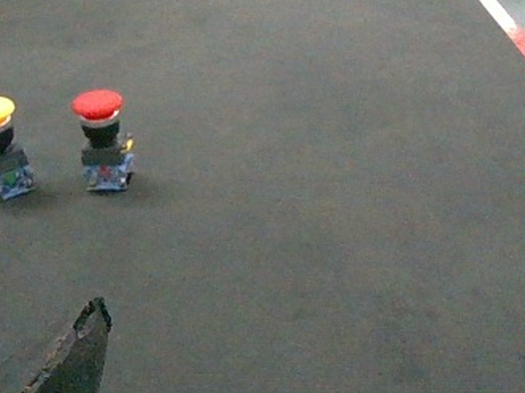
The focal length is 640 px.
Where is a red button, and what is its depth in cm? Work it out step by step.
Position in the image: (95, 105)
Opposite edges: (72, 104), (122, 104)
Span in pixels = 122 - 72 = 50 px
Real span ~ 3.8 cm
Distance = focal length * real span / span in pixels = 640 * 3.8 / 50 = 48.6 cm
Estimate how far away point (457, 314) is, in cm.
40.7
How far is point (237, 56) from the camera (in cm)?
81.1
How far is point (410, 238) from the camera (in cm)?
47.7
